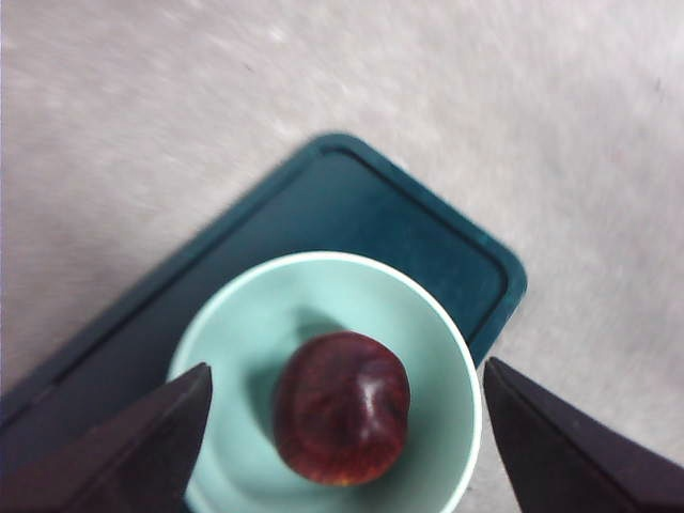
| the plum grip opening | 2.2 inches |
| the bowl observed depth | 8.8 inches |
